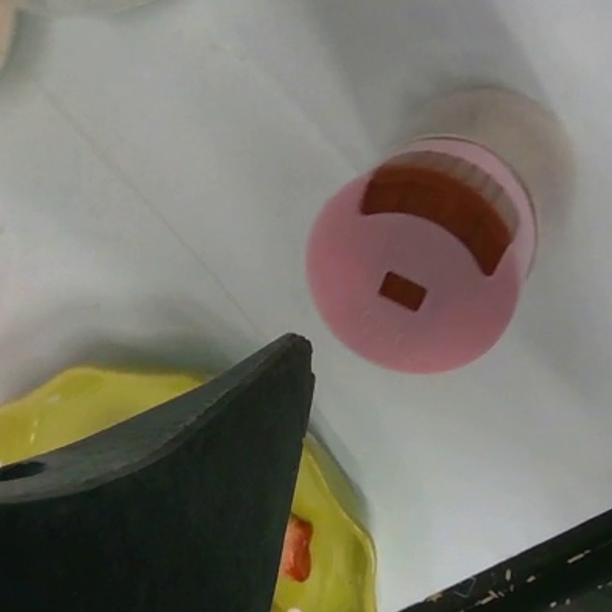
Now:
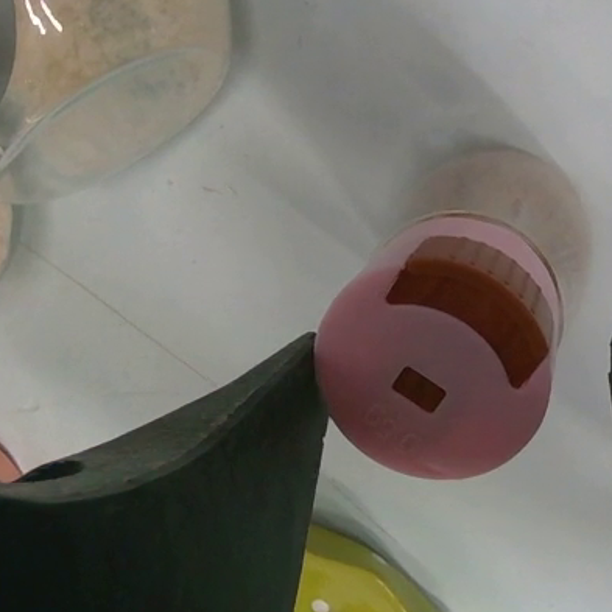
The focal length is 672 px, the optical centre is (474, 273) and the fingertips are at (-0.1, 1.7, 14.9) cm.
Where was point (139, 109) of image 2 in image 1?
out of view
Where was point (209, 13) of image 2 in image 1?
out of view
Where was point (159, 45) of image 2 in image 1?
out of view
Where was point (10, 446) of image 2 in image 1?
out of view
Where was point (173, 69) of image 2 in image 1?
out of view
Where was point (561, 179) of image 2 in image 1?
[560, 130]
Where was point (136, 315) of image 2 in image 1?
[121, 159]
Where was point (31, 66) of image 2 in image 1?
out of view
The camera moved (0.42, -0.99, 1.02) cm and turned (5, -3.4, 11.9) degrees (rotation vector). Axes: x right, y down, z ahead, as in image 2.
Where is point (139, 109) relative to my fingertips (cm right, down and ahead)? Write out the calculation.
In image 1: out of view, so can't triangulate
Estimated depth ≈ 18.5 cm
Right of the camera = (x - centre x) × depth / focal length = (139 - 474) × 18.5 / 672 = -9.2 cm
Down from the camera = (y - centre y) × depth / focal length = (109 - 273) × 18.5 / 672 = -4.5 cm
Offset = (right, down, depth) - fingertips = (-9.2, -4.5, 18.5) - (-0.1, 1.7, 14.9) = (-9.1, -6.2, 3.6) cm
Between the fingers? no
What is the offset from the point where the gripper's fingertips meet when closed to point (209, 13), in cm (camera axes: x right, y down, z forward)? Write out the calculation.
In image 1: out of view, so can't triangulate
Estimated depth ≈ 19.4 cm
Right of the camera = (x - centre x) × depth / focal length = (209 - 474) × 19.4 / 672 = -7.7 cm
Down from the camera = (y - centre y) × depth / focal length = (13 - 273) × 19.4 / 672 = -7.5 cm
Offset = (right, down, depth) - fingertips = (-7.7, -7.5, 19.4) - (-0.1, 1.7, 14.9) = (-7.6, -9.2, 4.5) cm
Between the fingers? no
